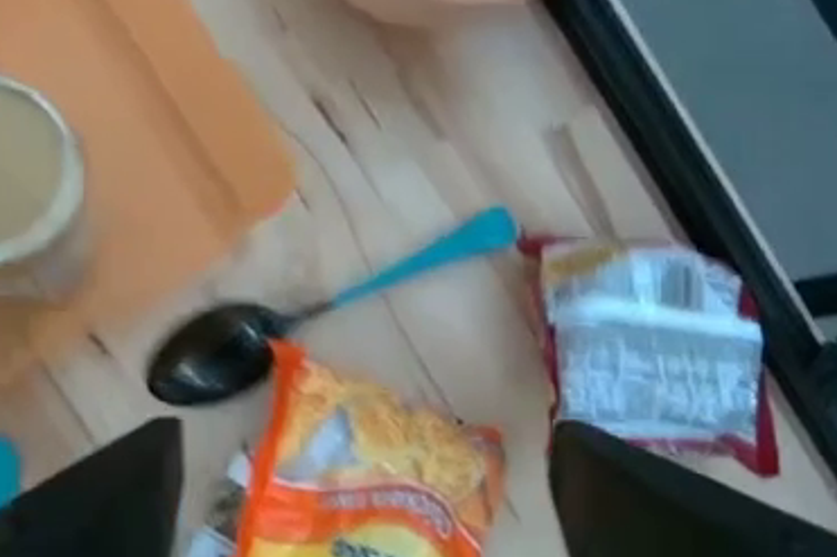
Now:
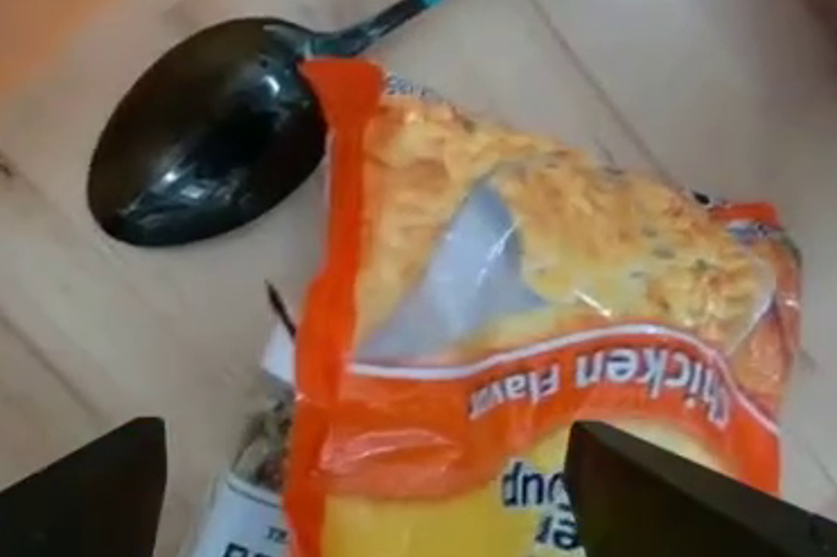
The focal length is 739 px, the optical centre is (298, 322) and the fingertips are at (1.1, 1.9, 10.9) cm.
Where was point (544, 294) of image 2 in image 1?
[363, 459]
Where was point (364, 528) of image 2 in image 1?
[269, 553]
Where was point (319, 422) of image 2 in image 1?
[255, 503]
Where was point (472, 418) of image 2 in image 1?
[323, 511]
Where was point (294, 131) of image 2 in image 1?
[257, 359]
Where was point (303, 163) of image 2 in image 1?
[259, 375]
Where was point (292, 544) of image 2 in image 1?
[233, 556]
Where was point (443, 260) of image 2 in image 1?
[318, 437]
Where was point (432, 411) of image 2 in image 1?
[306, 504]
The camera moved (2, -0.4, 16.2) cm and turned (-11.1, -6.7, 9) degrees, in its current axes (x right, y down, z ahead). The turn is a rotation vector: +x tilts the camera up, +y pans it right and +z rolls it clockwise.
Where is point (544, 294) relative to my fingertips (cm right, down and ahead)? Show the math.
Same point in image 1: (363, 459)
Lens distortion: small
Corrected for the turn = (363, 459) rotated by (11.1, 6.7, -9) degrees = (459, 297)
Parallax in x = 459 − 544 = -85 px
Pixels from centre = 459 − 298 = 161 px
Depth = (focal length × move right − pixels from centre × move ahead) / parallax = (739 × 2 − 161 × 16.2) / (-85) = (1478 − 2608.2) / (-85) = -1130.2 / (-85) = 13.3 cm
Right of the camera = (x − centre x) × depth / focal length = (544 − 298) × 13.3 / 739 = 4.4 cm
Down from the camera = (y − centre y) × depth / focal length = (294 − 322) × 13.3 / 739 = -0.5 cm
From the fingertips = (right, down, depth) − fingertips = (4.4, -0.5, 13.3) − (1.1, 1.9, 10.9) = (3.3, -2.4, 2.4) cm
Would closing now pinch that exact spot? no
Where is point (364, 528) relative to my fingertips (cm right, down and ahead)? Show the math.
Same point in image 1: (269, 553)
Lens distortion: small
Corrected for the turn = (269, 553) rotated by (11.1, 6.7, -9) degrees = (379, 399)
Parallax in y = 399 − 528 = -129 px
Pixels from centre = 399 − 322 = 77 px
Depth = (focal length × move down − pixels from centre × move ahead) / parallax = (739 × (-0.4) − 77 × 16.2) / (-129) = (-295.6 − 1247.4) / (-129) = -1543 / (-129) = 12.0 cm
Right of the camera = (x − centre x) × depth / focal length = (364 − 298) × 12.0 / 739 = 1.1 cm
Down from the camera = (y − centre y) × depth / focal length = (528 − 322) × 12.0 / 739 = 3.3 cm
From the fingertips = (right, down, depth) − fingertips = (1.1, 3.3, 12.0) − (1.1, 1.9, 10.9) = (0.0, 1.4, 1.1) cm
Would closing now pinch that exact spot? maybe
